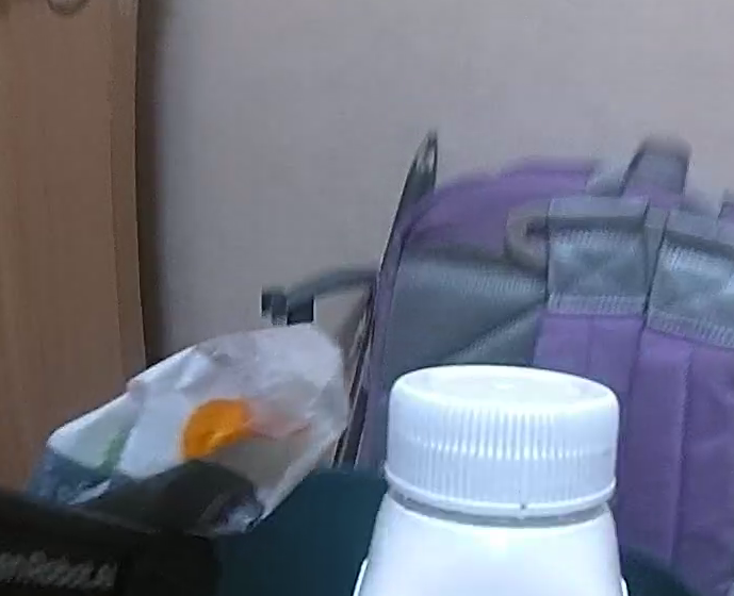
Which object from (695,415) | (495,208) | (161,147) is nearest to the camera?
(695,415)

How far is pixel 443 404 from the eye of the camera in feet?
0.324

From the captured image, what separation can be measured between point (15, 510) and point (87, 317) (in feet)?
2.128

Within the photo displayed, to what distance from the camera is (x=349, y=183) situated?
658mm

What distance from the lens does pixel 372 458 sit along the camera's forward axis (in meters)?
0.479

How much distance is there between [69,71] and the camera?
64.3 cm

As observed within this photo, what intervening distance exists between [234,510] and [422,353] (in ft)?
0.917

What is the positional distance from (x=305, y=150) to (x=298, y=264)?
0.333ft

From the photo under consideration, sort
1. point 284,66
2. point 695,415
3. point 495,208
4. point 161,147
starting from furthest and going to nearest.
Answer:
point 161,147 → point 284,66 → point 495,208 → point 695,415

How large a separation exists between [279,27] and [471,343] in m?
0.369

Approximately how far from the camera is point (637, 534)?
1.245 ft

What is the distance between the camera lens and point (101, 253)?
0.685 meters

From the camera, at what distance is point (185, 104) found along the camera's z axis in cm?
72.5

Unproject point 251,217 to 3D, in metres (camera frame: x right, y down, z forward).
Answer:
(-0.105, -0.075, 0.719)

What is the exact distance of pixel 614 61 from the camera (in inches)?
20.64

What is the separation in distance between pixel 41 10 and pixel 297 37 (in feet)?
0.766

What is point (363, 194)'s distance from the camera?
654mm

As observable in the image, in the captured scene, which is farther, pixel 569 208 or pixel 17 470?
pixel 17 470

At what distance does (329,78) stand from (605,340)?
366 millimetres

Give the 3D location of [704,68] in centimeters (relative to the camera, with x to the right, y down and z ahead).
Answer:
(21.9, -16.5, 49.2)

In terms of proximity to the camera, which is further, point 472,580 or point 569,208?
point 569,208

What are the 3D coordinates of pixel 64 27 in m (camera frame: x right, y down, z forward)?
(-0.266, -0.245, 0.632)

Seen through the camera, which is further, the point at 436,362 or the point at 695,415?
the point at 436,362
